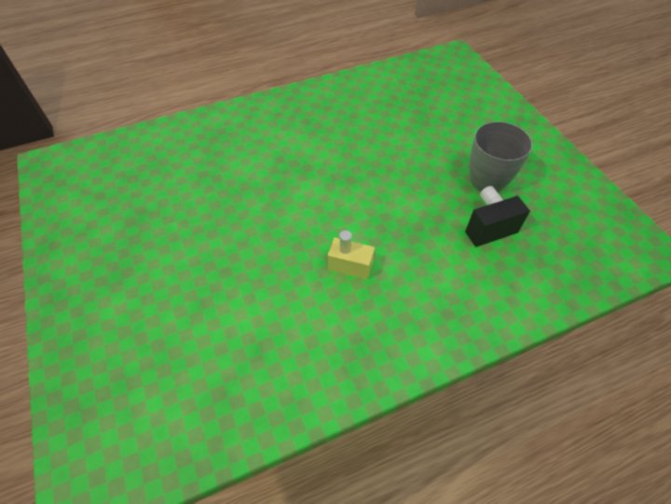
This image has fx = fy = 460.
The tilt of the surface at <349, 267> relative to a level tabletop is 90°.
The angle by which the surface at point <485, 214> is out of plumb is 89°.
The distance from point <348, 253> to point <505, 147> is 35.3 centimetres.
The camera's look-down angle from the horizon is 55°.
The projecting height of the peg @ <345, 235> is 3.5 centimetres.
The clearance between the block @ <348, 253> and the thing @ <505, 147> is 23.0 centimetres.
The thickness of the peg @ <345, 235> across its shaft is 1.7 centimetres.
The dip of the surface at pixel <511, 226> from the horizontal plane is 90°.
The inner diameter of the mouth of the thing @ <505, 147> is 8.9 centimetres.
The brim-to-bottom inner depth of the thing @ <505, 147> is 9.0 centimetres.
